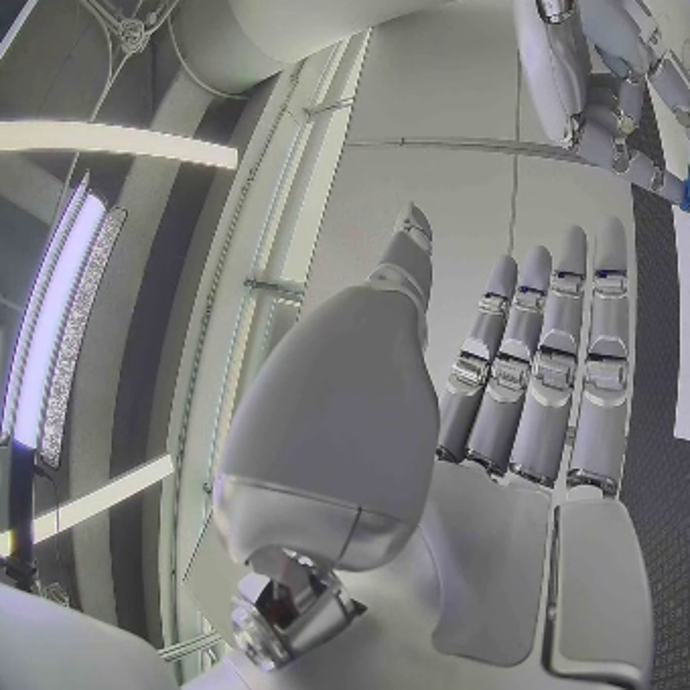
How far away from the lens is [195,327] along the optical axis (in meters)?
1.832

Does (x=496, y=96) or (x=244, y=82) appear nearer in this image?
(x=496, y=96)

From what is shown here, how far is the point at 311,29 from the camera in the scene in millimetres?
1245

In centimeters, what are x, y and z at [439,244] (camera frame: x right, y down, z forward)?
(34.9, -30.2, 95.1)

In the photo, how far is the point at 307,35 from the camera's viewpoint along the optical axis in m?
1.290

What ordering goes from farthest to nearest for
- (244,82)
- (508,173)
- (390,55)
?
(244,82)
(390,55)
(508,173)

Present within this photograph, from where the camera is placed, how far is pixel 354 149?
1.227 metres

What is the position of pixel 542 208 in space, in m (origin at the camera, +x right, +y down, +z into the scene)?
(0.694, -0.385, 0.745)

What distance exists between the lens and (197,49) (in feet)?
4.736

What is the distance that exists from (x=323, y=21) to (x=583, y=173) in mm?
1570

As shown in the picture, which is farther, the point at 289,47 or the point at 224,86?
the point at 224,86

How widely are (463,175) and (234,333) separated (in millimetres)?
1794

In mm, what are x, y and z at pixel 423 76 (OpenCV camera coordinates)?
(340, -1069, 1048)

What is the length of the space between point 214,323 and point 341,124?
1492mm

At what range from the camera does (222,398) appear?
6.752 feet

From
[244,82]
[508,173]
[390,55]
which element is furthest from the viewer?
[244,82]

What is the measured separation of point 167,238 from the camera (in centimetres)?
188.0

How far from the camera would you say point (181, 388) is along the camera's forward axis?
1.822 metres

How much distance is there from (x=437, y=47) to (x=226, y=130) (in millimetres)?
1789

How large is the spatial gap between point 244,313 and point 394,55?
1.728 metres

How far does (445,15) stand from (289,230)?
1534 millimetres

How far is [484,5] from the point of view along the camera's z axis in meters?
0.874

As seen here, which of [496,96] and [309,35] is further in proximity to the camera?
[309,35]
